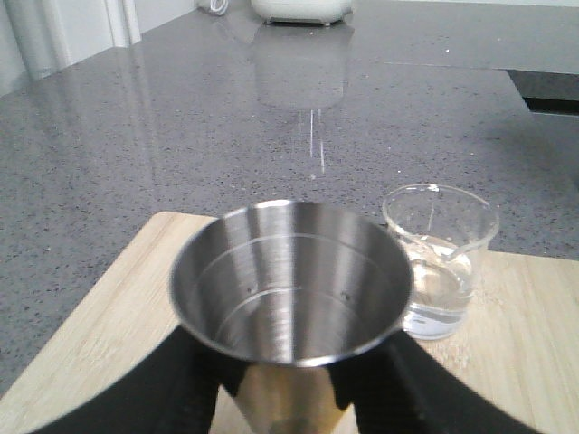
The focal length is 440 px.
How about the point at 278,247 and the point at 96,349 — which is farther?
the point at 96,349

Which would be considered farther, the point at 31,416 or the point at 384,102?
the point at 384,102

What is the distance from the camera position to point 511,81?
61.4cm

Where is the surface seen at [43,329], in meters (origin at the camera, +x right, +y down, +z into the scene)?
(-0.133, 0.071, 0.244)

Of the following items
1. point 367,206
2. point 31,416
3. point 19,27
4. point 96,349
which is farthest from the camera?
point 19,27

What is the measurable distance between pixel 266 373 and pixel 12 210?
1.113ft

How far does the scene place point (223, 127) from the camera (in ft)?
1.567

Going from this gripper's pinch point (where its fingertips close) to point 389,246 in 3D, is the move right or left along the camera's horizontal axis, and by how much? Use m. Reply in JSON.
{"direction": "right", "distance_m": 0.021}

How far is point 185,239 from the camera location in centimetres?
28.4

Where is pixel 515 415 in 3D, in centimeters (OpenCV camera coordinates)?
(9.2, 8.9, 18.4)

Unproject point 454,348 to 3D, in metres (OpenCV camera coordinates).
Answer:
(0.078, 0.071, 0.213)

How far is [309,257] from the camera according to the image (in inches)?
4.30

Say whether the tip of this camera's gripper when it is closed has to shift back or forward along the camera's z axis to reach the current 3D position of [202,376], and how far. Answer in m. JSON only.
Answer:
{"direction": "back", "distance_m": 0.031}

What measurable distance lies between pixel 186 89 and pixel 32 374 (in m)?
0.441

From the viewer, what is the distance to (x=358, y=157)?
419 mm

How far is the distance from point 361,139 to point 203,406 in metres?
0.389

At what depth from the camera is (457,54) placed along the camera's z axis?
72.7 cm

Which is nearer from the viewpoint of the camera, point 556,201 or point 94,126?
point 556,201

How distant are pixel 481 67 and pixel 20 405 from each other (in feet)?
2.248

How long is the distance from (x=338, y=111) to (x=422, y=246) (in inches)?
13.37

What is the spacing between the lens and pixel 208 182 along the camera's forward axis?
0.380 meters

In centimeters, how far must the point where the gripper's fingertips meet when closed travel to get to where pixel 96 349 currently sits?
13.7

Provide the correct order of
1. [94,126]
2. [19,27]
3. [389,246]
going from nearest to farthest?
[389,246] < [94,126] < [19,27]

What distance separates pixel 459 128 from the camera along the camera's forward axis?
47.8cm

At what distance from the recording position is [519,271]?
0.847 feet

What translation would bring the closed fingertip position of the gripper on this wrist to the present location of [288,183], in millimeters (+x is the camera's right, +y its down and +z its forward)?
(-1, -46, 261)

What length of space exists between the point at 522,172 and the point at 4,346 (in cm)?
40.0
